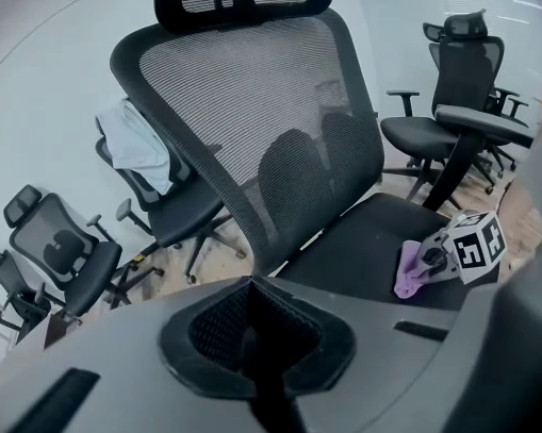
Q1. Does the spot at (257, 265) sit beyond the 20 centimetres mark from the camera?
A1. yep

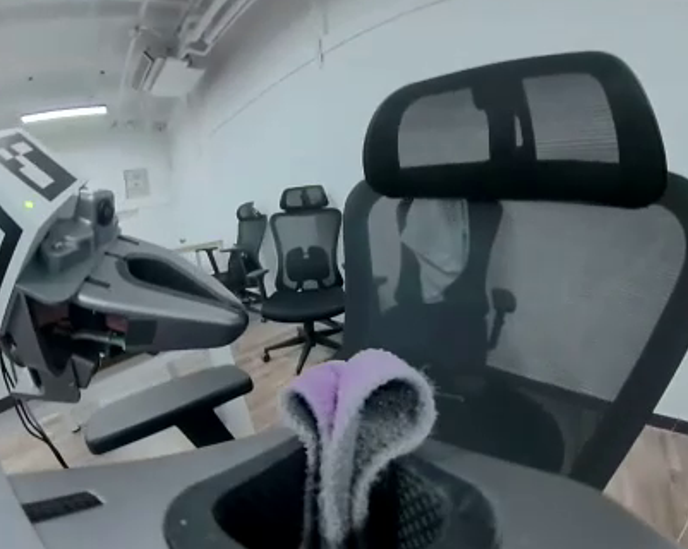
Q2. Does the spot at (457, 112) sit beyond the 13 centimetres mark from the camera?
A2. yep

